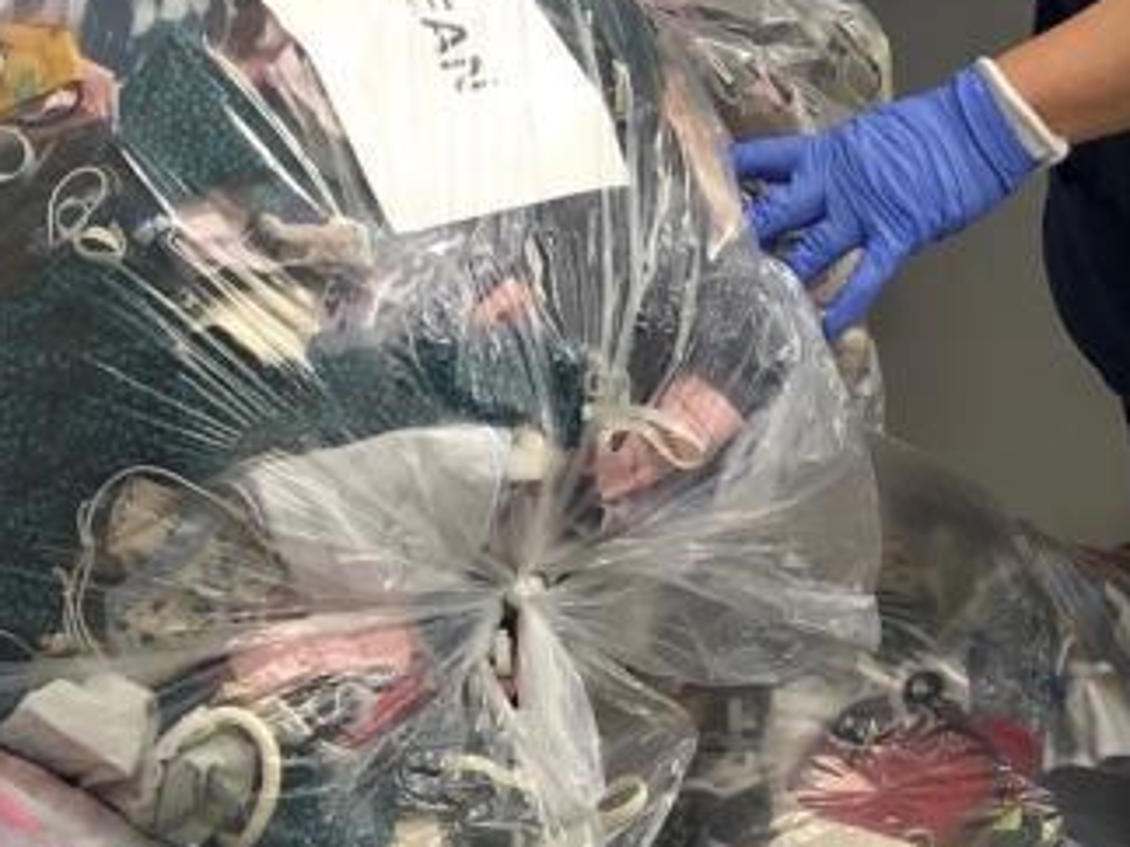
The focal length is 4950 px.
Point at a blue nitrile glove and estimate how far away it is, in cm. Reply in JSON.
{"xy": [883, 183], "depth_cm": 272.5}
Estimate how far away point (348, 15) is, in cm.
246.1
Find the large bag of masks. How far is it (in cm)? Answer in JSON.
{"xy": [208, 323], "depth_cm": 240.4}
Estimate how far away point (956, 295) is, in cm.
369.0
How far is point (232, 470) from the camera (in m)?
2.405
